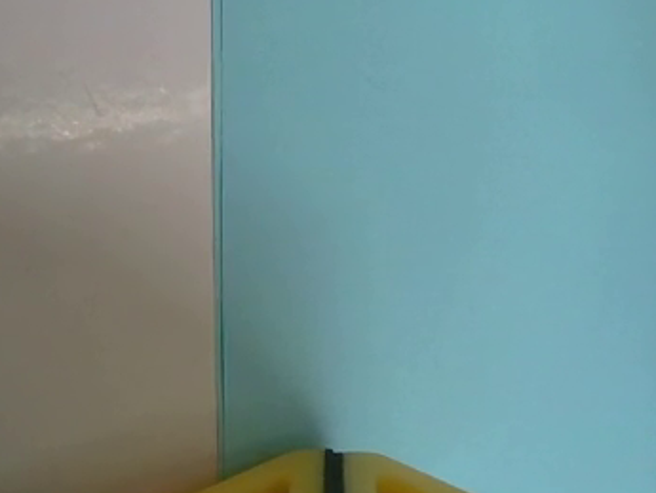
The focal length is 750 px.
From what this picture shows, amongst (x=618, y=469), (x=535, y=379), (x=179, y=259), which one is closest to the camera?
(x=179, y=259)

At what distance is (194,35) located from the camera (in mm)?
77

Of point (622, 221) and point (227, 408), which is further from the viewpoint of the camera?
point (622, 221)

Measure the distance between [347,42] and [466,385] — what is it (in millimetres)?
54

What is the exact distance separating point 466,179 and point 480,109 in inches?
0.40

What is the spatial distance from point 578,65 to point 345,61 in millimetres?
50

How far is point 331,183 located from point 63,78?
34 mm

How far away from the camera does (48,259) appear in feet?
0.233

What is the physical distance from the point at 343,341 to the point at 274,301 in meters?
0.013

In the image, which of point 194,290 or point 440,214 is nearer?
point 194,290

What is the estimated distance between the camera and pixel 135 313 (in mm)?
78

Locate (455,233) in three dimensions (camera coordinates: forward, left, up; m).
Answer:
(0.107, -0.018, 0.002)

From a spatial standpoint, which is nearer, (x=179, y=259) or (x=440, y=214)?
(x=179, y=259)

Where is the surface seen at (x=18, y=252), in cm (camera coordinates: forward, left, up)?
(6.9, 2.9, -0.1)

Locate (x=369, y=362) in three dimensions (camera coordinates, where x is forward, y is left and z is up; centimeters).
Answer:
(10.0, -0.6, -1.5)

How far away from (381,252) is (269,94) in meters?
0.027

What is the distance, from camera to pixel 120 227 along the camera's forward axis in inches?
2.96

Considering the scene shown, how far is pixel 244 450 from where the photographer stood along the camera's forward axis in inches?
3.50

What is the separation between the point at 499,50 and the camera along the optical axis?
108 millimetres

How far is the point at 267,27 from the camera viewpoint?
3.26 inches

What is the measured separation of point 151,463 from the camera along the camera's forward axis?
0.081 meters

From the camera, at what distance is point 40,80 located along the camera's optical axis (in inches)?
2.69

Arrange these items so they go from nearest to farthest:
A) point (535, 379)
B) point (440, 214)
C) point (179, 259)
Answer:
point (179, 259) < point (440, 214) < point (535, 379)
